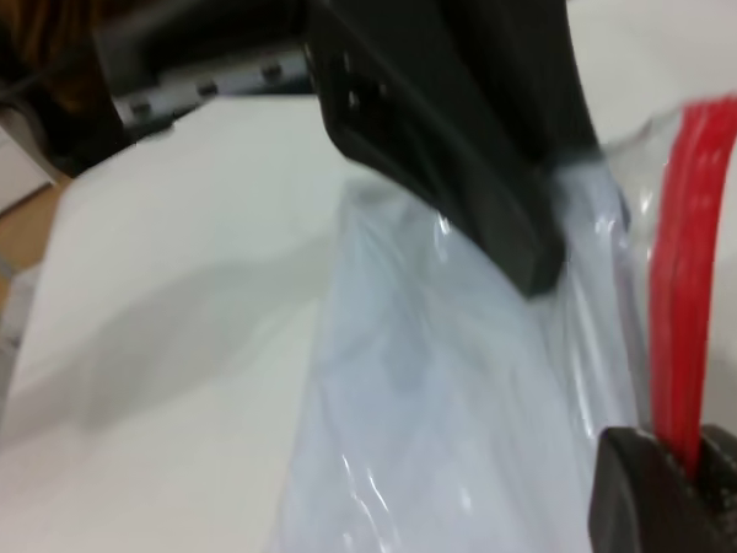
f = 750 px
**Question:** From the camera, how far is the surface at (704, 458) (meters)? Round it. Number only.
**Answer:** 0.11

**Question:** How far does the camera sit from the surface at (281, 470) (meters)? Round it. Number only.
**Answer:** 0.35

**Question:** 0.64 m: is the surface at (268, 488) farther than that from the camera?
**Answer:** No.

**Question:** Let me check the distance from the surface at (206, 177) to the surface at (111, 338). Answer in meters. Round it. Number only.
**Answer:** 0.15

**Question:** Give me the range from the camera to the surface at (111, 338). Answer in meters. Round it. Number only.
**Answer:** 0.50

**Question:** Which is farther away in this picture, the surface at (206, 177) or the surface at (301, 391)?
**Answer:** surface at (206, 177)

**Question:** what depth is the surface at (378, 30) at
Answer in meters. Round it. Number only.
**Answer:** 0.15

